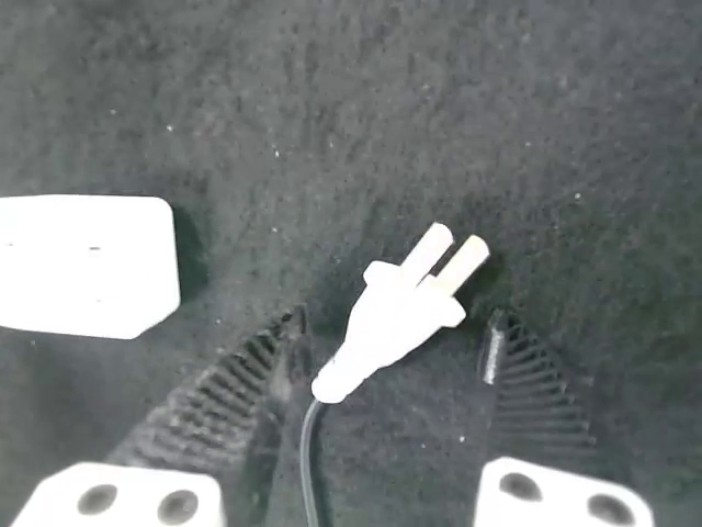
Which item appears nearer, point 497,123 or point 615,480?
point 615,480

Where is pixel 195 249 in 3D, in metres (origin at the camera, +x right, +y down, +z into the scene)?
(-0.037, -0.002, 0.125)

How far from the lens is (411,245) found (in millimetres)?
116

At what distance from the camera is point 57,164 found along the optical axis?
0.410 feet

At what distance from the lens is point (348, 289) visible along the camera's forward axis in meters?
0.121

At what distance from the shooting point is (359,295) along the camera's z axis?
0.397 feet

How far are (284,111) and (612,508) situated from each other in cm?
9.7

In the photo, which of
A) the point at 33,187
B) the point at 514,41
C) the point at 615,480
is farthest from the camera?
the point at 33,187

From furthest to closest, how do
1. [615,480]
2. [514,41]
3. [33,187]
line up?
1. [33,187]
2. [514,41]
3. [615,480]

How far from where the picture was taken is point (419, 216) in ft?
0.376

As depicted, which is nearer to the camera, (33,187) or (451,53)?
(451,53)

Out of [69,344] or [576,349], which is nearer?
[576,349]

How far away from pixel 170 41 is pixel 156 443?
8.6 centimetres

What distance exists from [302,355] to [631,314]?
0.076m

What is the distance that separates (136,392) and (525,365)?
102 mm

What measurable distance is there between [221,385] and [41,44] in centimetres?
9.2

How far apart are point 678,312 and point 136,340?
132mm

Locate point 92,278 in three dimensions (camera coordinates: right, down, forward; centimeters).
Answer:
(-5.5, 0.5, 10.9)

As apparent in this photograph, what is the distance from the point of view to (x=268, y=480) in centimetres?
9.9

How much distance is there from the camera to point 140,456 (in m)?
0.082

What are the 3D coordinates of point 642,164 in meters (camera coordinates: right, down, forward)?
(0.062, -0.019, 0.105)

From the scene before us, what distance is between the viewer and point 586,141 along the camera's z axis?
0.346 feet

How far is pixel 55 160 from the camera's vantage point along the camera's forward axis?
12.5 centimetres
